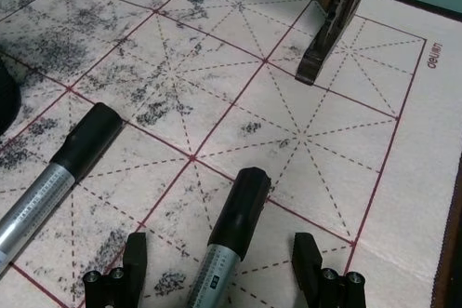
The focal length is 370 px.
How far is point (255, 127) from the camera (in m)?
0.234
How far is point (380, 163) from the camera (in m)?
0.220
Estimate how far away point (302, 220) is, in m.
0.196
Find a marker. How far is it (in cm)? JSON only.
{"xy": [99, 127], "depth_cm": 21.0}
